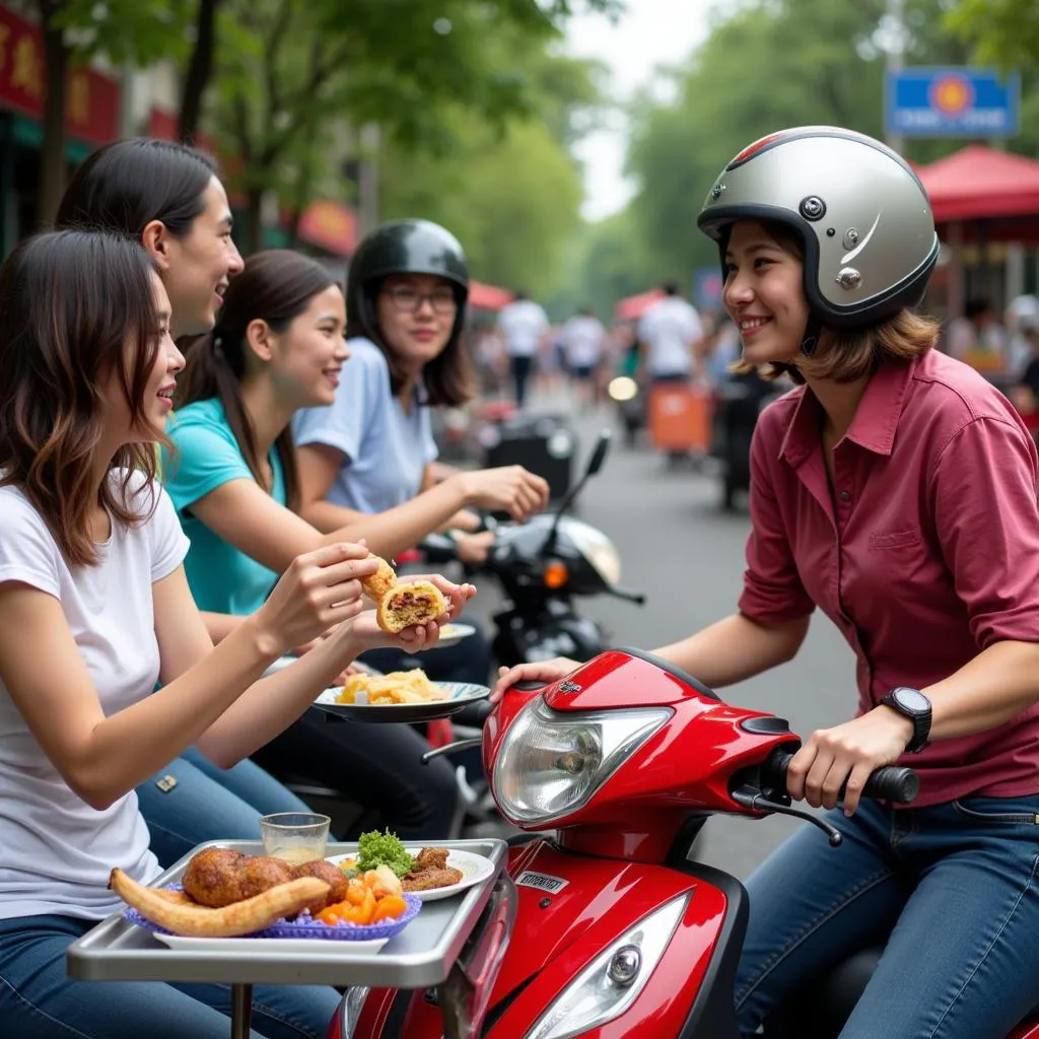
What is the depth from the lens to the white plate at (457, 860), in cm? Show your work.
Edge pixels: (327, 860), (494, 865)
Physical size across the view ≈ 23.2 cm
Size in the image = √((494 − 327)² + (865 − 860)²) = 167 px
Focal length ≈ 1530 px
Depth = focal length × physical size ÷ size in the image = 1530 × 23.2 ÷ 167 = 212.6 cm
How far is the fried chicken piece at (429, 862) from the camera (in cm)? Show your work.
Edge pixels: (414, 860), (448, 855)
Physical size across the view ≈ 4.9 cm
Size in the image = √((448 − 414)² + (860 − 855)²) = 34 px
Depth = focal length × physical size ÷ size in the image = 1530 × 4.9 ÷ 34 = 220.5 cm
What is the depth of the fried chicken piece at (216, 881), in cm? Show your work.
Edge pixels: (181, 880), (239, 880)
Physical size across the view ≈ 7.4 cm
Size in the image = 239 − 181 = 58 px
Depth = focal length × physical size ÷ size in the image = 1530 × 7.4 ÷ 58 = 195.2 cm
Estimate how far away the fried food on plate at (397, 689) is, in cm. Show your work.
Edge pixels: (337, 697), (444, 694)
Physical size across the view ≈ 21.8 cm
Size in the image = √((444 − 337)² + (697 − 694)²) = 107 px
Depth = focal length × physical size ÷ size in the image = 1530 × 21.8 ÷ 107 = 311.7 cm
